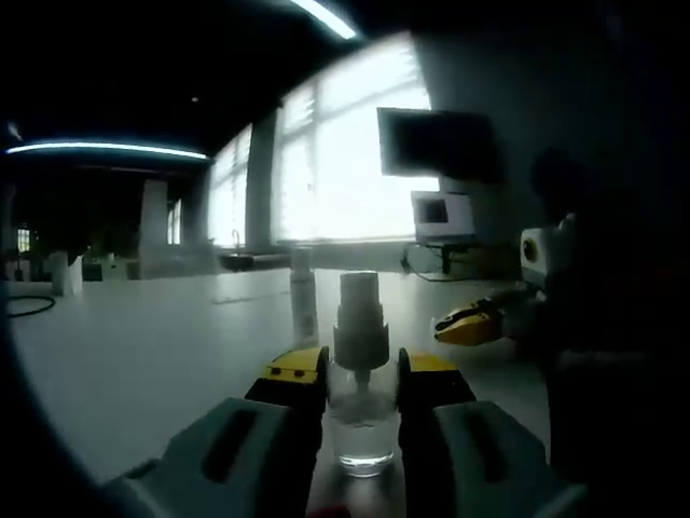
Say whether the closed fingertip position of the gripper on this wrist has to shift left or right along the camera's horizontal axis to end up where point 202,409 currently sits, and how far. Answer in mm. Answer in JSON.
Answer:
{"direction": "left", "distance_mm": 110}

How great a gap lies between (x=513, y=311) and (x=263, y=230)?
258.6 cm

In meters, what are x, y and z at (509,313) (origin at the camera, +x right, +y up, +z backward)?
(0.152, -0.063, -0.176)

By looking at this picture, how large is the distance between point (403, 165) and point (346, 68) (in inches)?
64.31

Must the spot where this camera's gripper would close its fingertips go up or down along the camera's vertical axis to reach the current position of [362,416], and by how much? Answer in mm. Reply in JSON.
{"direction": "down", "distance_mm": 23}

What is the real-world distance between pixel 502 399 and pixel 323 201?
191.8 centimetres

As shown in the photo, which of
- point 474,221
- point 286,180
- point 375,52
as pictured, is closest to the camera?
point 474,221

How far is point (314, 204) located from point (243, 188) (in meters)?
1.537

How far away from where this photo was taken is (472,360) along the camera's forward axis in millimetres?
186

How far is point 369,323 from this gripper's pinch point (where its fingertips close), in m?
0.042

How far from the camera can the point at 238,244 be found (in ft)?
9.284

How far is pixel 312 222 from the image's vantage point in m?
2.015

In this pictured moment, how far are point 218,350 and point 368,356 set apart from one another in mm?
226

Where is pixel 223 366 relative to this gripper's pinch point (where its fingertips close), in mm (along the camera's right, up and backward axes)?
(-129, -70, -60)

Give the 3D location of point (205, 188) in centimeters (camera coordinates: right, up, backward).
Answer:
(-303.6, 124.9, -391.7)

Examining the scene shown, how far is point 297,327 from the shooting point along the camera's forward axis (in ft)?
0.854

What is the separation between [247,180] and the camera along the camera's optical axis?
8.968 ft

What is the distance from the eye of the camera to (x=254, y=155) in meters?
2.661

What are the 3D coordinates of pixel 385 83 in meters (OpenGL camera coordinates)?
(0.275, 1.352, -1.507)

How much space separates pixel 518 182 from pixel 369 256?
3.602 ft

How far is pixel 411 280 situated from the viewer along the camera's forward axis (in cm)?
76.3

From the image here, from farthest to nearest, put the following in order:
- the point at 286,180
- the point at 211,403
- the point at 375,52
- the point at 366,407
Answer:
the point at 286,180
the point at 375,52
the point at 211,403
the point at 366,407

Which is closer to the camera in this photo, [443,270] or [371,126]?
[443,270]

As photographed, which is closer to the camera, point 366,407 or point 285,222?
point 366,407

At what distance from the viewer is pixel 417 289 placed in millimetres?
602

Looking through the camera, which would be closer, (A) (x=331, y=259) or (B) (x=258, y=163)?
(A) (x=331, y=259)

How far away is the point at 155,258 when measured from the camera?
2.663ft
